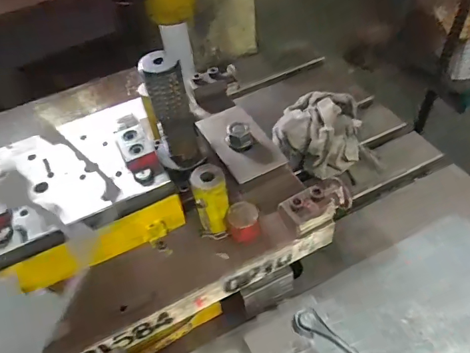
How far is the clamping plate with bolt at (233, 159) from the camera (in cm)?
61.7
